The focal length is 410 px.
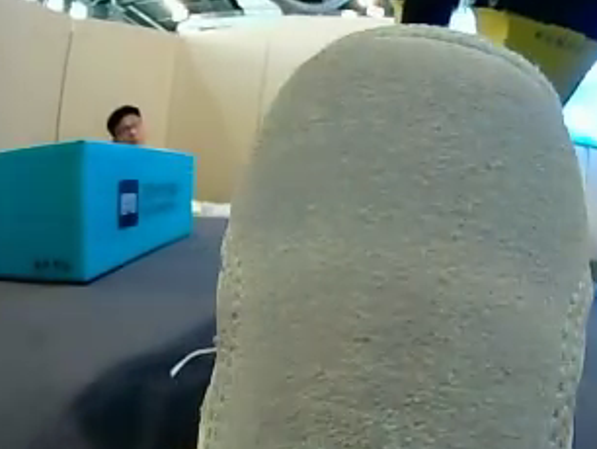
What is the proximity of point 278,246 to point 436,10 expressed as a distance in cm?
14.5

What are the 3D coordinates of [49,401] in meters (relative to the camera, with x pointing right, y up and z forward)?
(-0.129, -0.079, 0.166)

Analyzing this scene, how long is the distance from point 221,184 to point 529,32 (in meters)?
2.580

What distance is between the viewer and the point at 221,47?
2.541 m

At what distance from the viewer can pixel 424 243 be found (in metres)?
0.059

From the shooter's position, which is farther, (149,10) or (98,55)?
(149,10)

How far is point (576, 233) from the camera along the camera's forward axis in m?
0.059

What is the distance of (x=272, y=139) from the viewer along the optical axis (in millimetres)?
72

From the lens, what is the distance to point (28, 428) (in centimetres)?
14.1

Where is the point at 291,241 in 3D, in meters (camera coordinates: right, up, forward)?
(-0.001, -0.003, 0.065)

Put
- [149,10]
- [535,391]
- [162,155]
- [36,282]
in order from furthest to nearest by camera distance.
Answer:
[149,10] > [162,155] > [36,282] > [535,391]

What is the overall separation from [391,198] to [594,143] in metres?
2.011

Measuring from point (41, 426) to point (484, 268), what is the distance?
0.189m

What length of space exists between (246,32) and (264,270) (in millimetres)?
2755

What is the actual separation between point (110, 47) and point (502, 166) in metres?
2.776

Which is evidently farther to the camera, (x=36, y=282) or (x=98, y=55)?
(x=98, y=55)

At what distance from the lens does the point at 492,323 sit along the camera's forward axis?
0.055m

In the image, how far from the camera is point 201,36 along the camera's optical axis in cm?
258.5

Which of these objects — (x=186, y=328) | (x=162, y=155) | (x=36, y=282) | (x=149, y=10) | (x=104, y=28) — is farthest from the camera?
(x=149, y=10)

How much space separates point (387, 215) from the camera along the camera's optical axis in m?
0.061

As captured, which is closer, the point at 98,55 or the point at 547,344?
the point at 547,344

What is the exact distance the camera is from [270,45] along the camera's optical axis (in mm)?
2445

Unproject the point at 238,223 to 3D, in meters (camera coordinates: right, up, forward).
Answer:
(-0.010, 0.000, 0.072)
